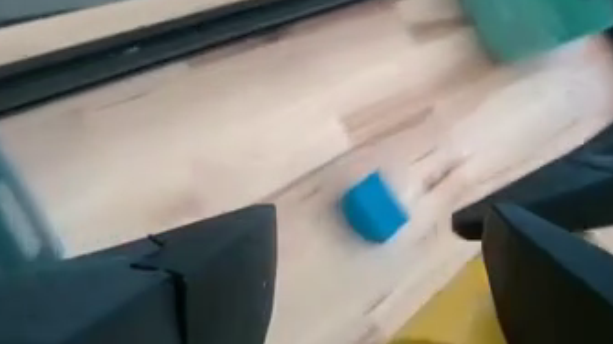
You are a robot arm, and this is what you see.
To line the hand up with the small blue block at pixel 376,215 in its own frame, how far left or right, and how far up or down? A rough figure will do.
It's 0.02 meters right and 0.12 meters down in the gripper's frame.
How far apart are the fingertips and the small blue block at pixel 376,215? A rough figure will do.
About 0.26 meters straight-line.
